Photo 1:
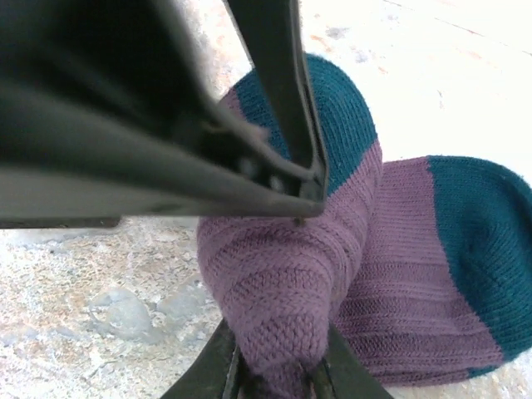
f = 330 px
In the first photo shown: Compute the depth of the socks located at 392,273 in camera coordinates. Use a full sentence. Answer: The image puts the socks located at 392,273 at a depth of 4.6 inches.
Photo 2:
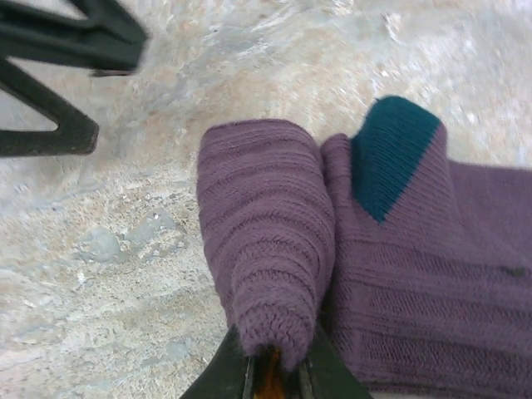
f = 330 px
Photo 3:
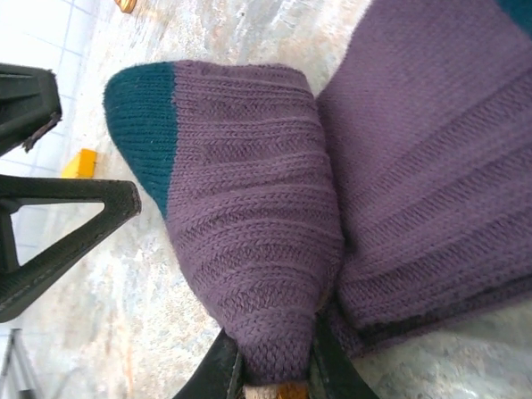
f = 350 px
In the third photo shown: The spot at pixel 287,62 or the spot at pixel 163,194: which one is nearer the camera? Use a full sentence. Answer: Between the spot at pixel 287,62 and the spot at pixel 163,194, the one closer to the camera is the spot at pixel 163,194.
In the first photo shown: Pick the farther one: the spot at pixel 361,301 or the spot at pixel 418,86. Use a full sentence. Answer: Comparing the spot at pixel 418,86 and the spot at pixel 361,301, the more distant object is the spot at pixel 418,86.
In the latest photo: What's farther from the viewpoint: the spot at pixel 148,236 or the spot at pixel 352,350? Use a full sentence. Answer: In terms of distance to the camera, between the spot at pixel 148,236 and the spot at pixel 352,350 the larger belongs to the spot at pixel 148,236.
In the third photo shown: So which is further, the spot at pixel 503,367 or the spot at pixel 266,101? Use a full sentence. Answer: From the camera's viewpoint, the farther of the spot at pixel 503,367 and the spot at pixel 266,101 is the spot at pixel 266,101.
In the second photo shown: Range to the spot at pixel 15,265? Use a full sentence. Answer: The z-distance from the camera to the spot at pixel 15,265 is 5.9 inches.
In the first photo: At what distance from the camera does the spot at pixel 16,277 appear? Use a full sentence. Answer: The distance from the camera to the spot at pixel 16,277 is 4.7 inches.
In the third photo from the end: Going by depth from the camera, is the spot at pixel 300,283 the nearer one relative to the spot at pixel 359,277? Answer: yes
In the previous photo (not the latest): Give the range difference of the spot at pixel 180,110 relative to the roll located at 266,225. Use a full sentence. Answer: Relative to the camera, the spot at pixel 180,110 is deeper than the roll located at 266,225 by 3.4 inches.
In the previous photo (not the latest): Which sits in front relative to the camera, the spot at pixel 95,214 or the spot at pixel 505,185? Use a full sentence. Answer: Looking at the spot at pixel 95,214 and the spot at pixel 505,185, the camera sits closer to the spot at pixel 505,185.
